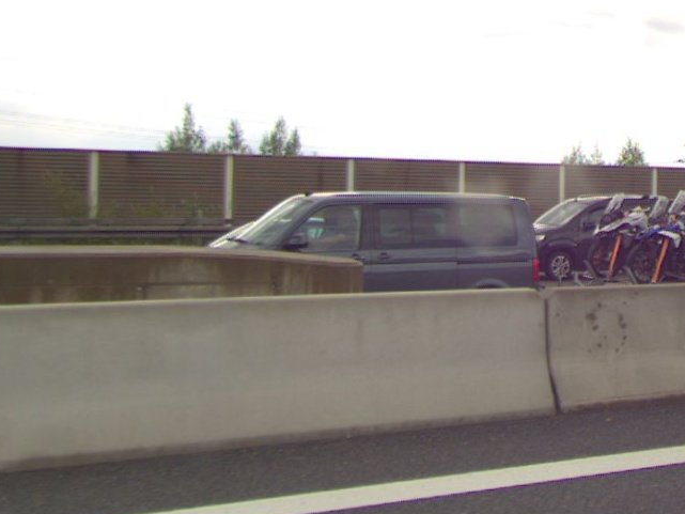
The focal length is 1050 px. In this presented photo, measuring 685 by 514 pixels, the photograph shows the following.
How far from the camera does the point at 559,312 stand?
2.94 m

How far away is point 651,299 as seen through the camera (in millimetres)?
2821

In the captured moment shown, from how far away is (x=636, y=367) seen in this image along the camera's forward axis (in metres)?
2.83

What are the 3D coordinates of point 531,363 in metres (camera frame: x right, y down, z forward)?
(0.52, 0.29, 2.91)

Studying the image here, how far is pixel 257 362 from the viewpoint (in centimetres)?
648

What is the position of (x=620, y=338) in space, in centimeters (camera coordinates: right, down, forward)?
(77, 22, 287)

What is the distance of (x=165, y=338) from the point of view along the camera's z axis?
6252 mm

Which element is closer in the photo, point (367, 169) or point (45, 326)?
point (45, 326)

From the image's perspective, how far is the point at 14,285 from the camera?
7.54 m

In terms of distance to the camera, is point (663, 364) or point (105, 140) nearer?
point (663, 364)

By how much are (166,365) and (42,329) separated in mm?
653

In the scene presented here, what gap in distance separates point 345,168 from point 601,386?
34.5 m

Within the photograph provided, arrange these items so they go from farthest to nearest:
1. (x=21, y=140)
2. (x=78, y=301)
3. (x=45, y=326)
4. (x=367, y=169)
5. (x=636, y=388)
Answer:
(x=367, y=169), (x=21, y=140), (x=78, y=301), (x=45, y=326), (x=636, y=388)

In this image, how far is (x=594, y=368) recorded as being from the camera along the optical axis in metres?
2.92

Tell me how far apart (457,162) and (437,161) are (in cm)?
79

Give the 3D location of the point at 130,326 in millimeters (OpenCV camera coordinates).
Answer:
(-1096, 354, 6241)

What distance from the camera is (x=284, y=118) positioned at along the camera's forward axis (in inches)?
2124

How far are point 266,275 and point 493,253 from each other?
6.85 meters

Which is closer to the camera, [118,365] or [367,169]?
[118,365]

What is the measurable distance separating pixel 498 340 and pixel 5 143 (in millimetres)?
33223

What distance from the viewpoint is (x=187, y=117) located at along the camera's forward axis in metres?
53.7

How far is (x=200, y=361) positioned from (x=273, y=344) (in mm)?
401

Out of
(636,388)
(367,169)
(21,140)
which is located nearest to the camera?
(636,388)
